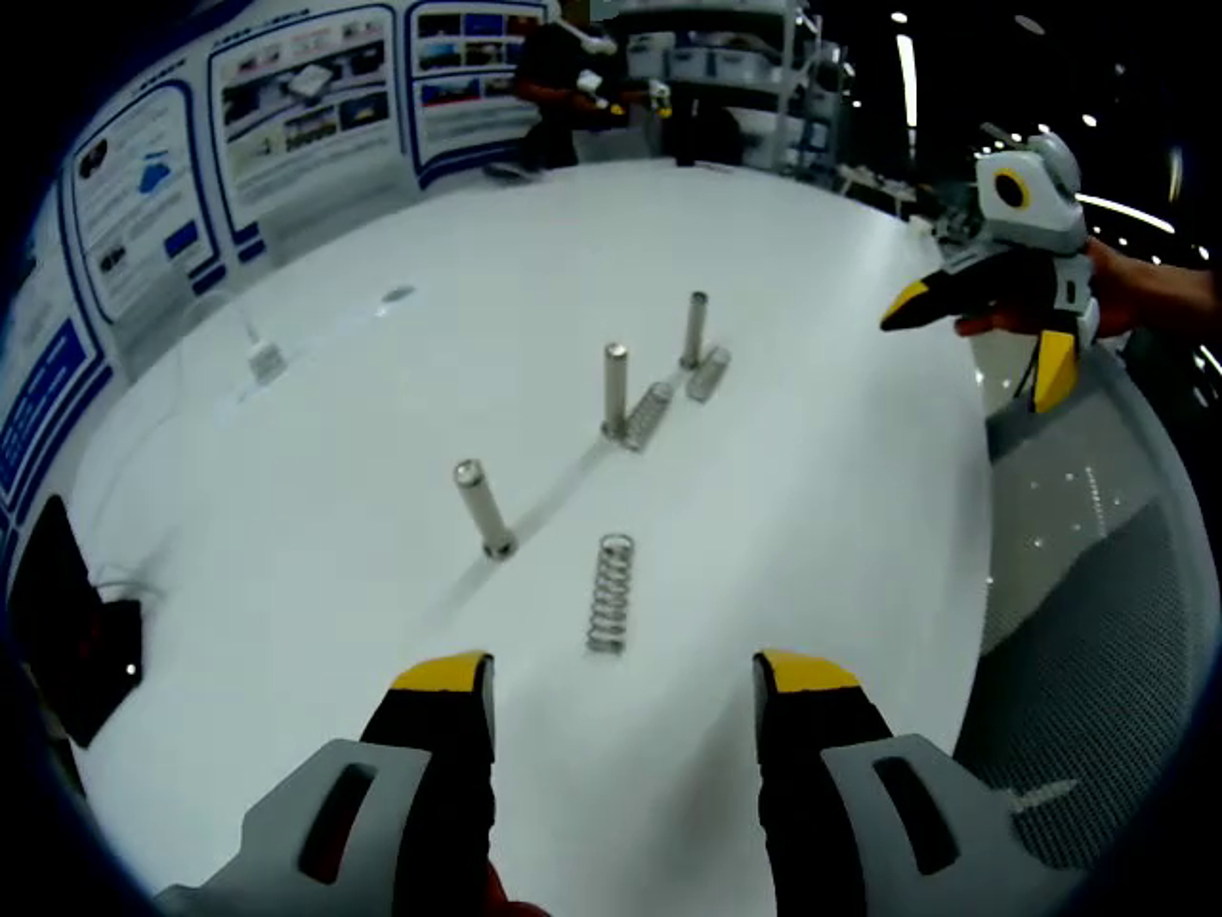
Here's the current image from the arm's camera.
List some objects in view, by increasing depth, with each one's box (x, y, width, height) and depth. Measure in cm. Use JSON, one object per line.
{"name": "metal bolt", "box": [454, 458, 62, 102], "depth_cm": 14.2}
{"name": "metal spring", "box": [586, 533, 50, 122], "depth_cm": 16.1}
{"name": "metal bolt", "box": [601, 344, 27, 97], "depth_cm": 19.6}
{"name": "metal bolt", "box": [680, 290, 28, 81], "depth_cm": 27.6}

